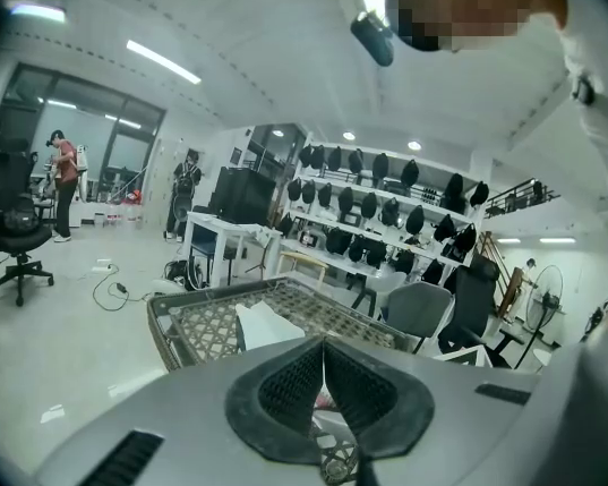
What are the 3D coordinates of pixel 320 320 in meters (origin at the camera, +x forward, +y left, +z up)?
(0.556, -0.056, -0.268)

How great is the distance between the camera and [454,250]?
47.22 inches

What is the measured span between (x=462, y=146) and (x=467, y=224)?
1.633 metres

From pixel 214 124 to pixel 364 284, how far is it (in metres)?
4.783

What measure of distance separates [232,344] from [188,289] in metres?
1.358

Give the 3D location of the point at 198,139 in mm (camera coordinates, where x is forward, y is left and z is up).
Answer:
(3417, 2488, 2426)

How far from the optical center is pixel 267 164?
575.4 cm

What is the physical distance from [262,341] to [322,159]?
185.8cm

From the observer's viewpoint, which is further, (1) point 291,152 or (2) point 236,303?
(1) point 291,152

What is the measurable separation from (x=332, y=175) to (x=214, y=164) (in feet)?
11.459

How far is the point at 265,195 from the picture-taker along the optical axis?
1.571 m

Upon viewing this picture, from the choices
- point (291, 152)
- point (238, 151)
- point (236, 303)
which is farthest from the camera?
point (291, 152)

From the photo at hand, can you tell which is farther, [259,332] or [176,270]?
[176,270]

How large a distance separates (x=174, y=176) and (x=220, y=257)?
2.868 meters

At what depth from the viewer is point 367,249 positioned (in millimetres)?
1546

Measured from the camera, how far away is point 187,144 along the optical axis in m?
2.958

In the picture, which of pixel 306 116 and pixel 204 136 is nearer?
pixel 306 116

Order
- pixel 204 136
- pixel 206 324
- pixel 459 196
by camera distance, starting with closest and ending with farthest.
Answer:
1. pixel 206 324
2. pixel 459 196
3. pixel 204 136

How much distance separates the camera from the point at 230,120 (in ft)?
11.162

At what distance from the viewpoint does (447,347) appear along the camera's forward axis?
828 mm

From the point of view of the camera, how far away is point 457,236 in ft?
3.883

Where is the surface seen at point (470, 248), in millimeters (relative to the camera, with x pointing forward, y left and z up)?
(1086, -1423, -26)

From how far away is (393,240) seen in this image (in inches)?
56.72
